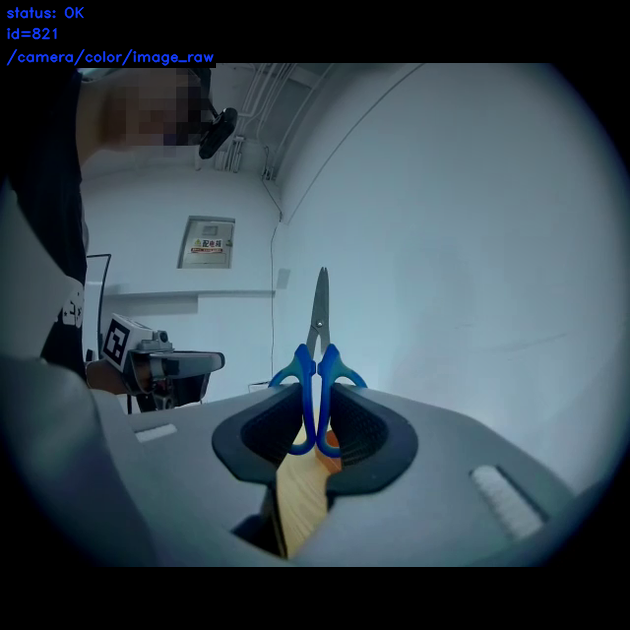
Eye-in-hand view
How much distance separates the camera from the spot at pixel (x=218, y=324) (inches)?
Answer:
42.9 inches
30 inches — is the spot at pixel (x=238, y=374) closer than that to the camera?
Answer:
no
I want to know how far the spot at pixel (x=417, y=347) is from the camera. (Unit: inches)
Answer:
15.2 inches
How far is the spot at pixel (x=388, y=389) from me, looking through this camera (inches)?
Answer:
18.5 inches
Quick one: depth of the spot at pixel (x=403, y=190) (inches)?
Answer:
14.7 inches
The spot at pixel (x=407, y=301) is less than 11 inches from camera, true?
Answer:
no
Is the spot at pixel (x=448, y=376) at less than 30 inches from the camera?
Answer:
yes
